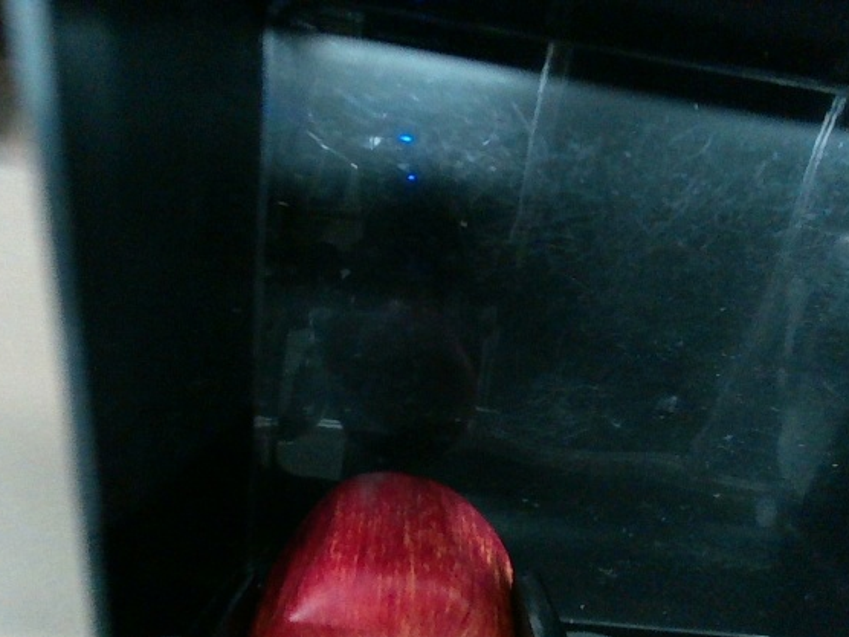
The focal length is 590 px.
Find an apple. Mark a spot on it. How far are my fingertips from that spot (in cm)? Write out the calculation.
Where the fingertips would meet: pixel (386, 597), depth ≈ 16.4 cm
Apple: pixel (382, 633), depth ≈ 12.4 cm
Forward = object depth - fingertip depth = 12.4 - 16.4 = -4.0 cm
Right of the fingertips ≈ 0.2 cm
Down from the fingertips ≈ -0.7 cm
Total distance = sqrt(forward^2 + right^2 + down^2) = sqrt((-4.0)^2 + 0.2^2 + (-0.7)^2) = 4.1 cm
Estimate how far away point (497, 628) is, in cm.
13.0
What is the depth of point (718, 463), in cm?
22.7
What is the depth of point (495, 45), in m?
0.167
